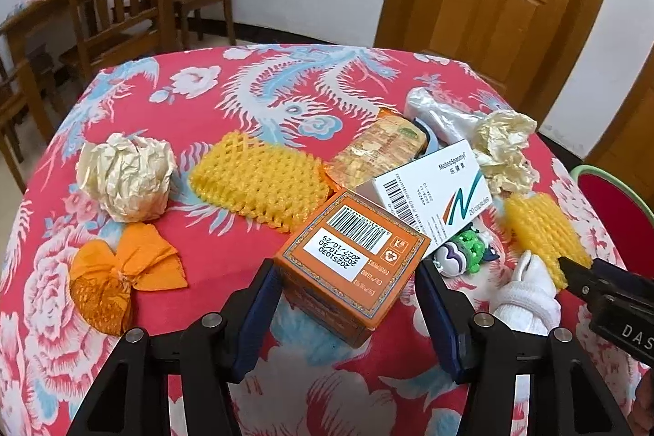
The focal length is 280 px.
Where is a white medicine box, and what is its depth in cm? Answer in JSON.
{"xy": [429, 190], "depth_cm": 15.3}
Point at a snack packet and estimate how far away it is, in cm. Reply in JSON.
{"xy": [380, 149], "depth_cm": 18.6}
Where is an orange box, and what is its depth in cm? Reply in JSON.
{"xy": [352, 263], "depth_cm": 9.6}
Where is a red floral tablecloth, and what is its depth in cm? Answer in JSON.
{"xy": [220, 72], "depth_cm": 26.5}
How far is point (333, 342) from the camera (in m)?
0.122
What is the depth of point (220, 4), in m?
1.441
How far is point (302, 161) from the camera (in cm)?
17.8
